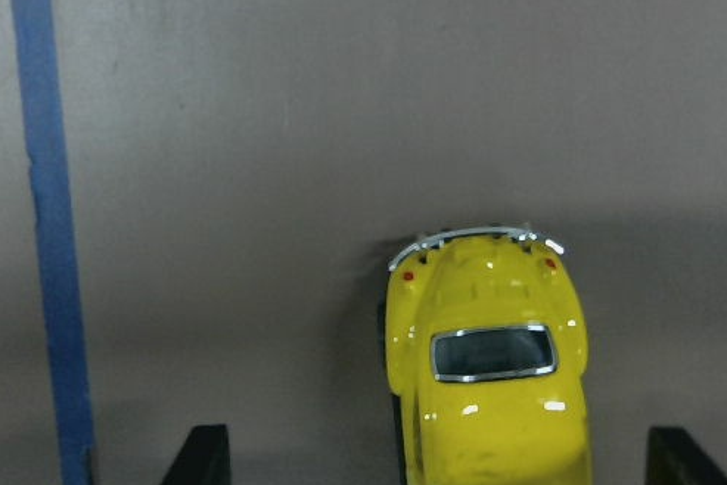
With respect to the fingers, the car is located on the right.
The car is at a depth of 148 millimetres.
